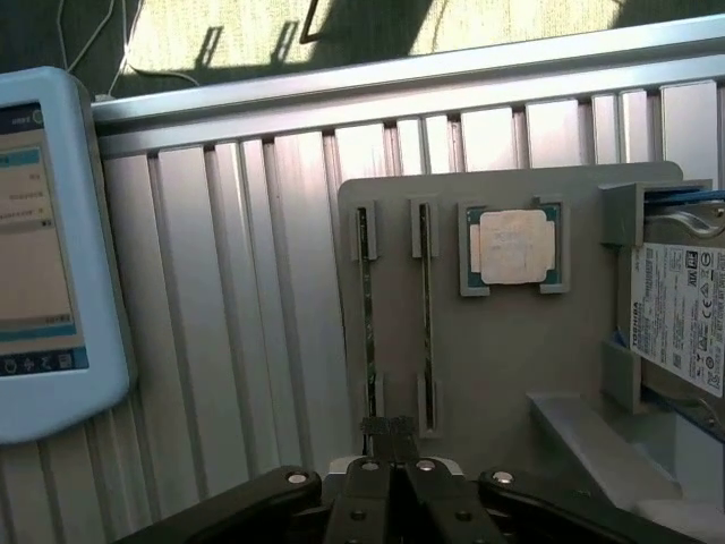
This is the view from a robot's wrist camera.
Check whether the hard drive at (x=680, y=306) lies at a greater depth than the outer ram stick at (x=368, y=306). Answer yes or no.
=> no
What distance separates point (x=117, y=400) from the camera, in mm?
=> 280 millimeters
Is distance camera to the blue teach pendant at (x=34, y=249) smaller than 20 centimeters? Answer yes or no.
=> no
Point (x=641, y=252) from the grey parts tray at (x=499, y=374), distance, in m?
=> 0.109 meters
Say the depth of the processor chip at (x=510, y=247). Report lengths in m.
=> 0.263 meters
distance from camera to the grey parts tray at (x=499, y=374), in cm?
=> 28.4 centimeters
